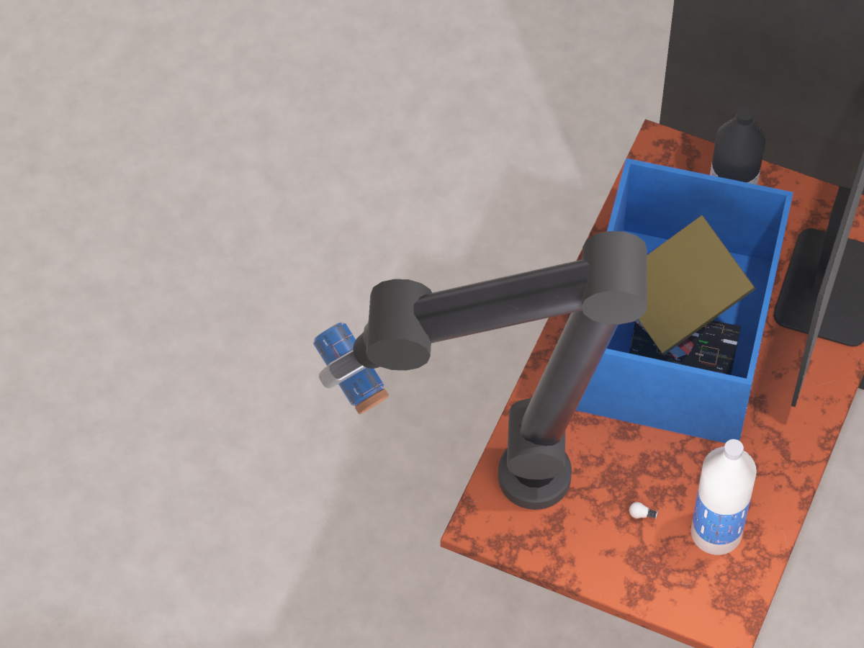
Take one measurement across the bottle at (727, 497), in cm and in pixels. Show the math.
True size: about 8.6 cm
Edges: (698, 491), (749, 502)
Size in the image = sqrt((749 - 698)^2 + (502 - 491)^2) = 52 px
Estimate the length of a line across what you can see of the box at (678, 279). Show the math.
True size: about 16.0 cm
Edges: (656, 248), (709, 322)
Size in the image = sqrt((709 - 656)^2 + (322 - 248)^2) = 91 px
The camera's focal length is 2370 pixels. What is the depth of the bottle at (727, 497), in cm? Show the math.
Distance from the camera = focal length * true size / size in the image = 2370 * 8.6 / 52 = 392.0 cm
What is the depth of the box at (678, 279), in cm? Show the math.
Distance from the camera = focal length * true size / size in the image = 2370 * 16.0 / 91 = 416.7 cm
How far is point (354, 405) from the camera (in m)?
3.819
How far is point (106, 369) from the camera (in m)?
5.312
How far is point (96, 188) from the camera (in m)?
5.561
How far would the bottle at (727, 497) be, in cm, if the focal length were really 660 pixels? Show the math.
Distance from the camera = focal length * true size / size in the image = 660 * 8.6 / 52 = 109.2 cm
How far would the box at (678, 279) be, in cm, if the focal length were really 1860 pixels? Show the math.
Distance from the camera = focal length * true size / size in the image = 1860 * 16.0 / 91 = 327.0 cm
